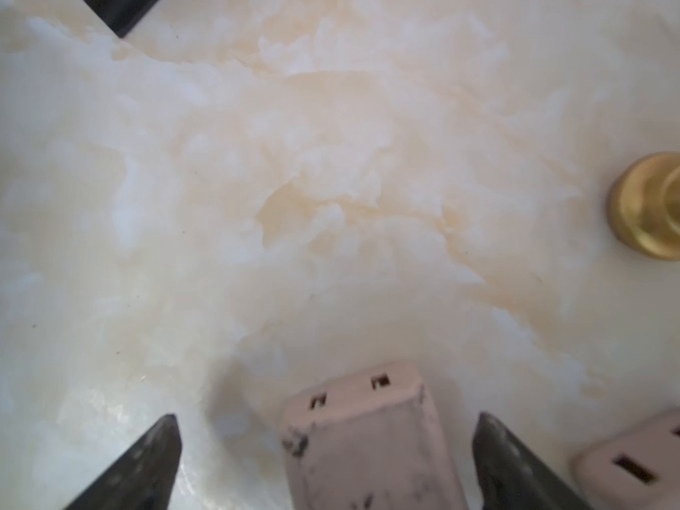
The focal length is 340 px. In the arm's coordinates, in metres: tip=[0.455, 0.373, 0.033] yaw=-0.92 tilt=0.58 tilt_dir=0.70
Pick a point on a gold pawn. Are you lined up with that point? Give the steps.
Gold pawn: pixel (670, 202)
Spot straight below the gripper: (331, 446)
Error right in the picture ≈ 0.093 m
Error up in the picture ≈ 0.063 m
Picture right, in the arm's axes = (cos(yaw), sin(yaw)) = (cos(-0.92), sin(-0.92)) = (0.606, -0.796)
Picture up, in the arm's axes = (-sin(yaw), cos(yaw)) = (0.796, 0.606)
Move = error right × picture right + error up × picture up = 0.093 × (0.606, -0.796) + 0.063 × (0.796, 0.606) = (0.107, -0.036) m
New position = tip + move = (0.455, 0.373) + (0.107, -0.036) = (0.562, 0.337) m
Distance to move = √(0.107² + (-0.036)²) = 0.113 m
Lined up (within 0.02 m)? 0.113 ≥ 0.02, so no
